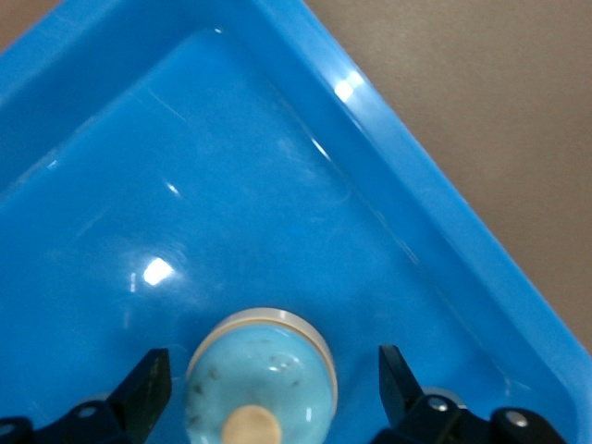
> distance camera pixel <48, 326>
16.3 cm.
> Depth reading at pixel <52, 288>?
16.3 cm.
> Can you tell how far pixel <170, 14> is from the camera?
14.3 cm.
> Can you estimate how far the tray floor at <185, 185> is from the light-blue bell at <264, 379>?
8.9 cm.
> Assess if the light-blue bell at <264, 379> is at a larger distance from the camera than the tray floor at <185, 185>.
No.
